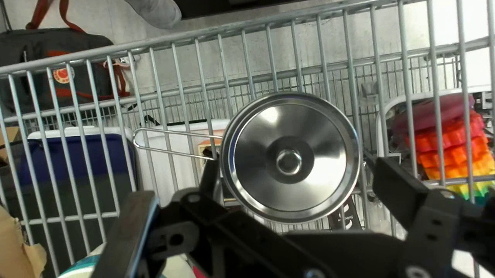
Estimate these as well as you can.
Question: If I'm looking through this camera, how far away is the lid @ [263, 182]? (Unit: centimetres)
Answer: 22.9 centimetres

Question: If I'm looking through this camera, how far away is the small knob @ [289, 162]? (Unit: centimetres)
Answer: 22.4 centimetres

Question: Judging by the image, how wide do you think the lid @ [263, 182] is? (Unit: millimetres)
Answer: 110 millimetres

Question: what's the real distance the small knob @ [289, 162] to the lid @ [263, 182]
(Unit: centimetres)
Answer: 2.6 centimetres

